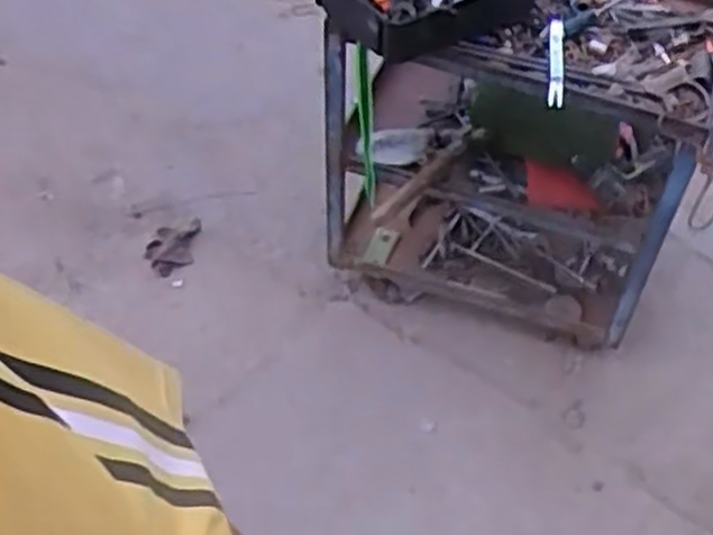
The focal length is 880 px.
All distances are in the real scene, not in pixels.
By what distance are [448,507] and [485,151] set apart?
0.64 meters

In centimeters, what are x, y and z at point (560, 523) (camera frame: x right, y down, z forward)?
(36.3, 45.6, 154.6)

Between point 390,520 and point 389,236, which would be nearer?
point 390,520

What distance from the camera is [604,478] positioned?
161.6cm

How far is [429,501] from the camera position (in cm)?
160.2

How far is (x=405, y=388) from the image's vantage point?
1.74m

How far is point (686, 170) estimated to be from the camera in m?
1.34

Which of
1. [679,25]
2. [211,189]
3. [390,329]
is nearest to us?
[679,25]

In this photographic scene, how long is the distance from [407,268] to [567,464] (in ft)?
1.67

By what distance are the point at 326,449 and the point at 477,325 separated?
0.38 m

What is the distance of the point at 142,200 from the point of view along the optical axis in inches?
79.22

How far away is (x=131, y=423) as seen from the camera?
378 mm

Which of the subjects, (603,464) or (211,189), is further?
(211,189)

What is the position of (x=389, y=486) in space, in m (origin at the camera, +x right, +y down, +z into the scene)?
(0.065, 0.395, 1.638)

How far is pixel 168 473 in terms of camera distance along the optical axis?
0.40 metres

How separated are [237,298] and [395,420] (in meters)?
0.44

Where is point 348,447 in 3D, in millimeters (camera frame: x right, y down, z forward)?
(-7, 333, 1687)

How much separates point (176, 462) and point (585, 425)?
1400 mm

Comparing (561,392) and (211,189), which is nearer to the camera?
(561,392)

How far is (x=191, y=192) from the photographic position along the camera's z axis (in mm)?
2016

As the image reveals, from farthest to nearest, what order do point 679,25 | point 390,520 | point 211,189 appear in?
1. point 211,189
2. point 390,520
3. point 679,25

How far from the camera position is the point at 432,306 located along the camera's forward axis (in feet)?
5.94

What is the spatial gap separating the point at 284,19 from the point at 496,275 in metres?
1.02
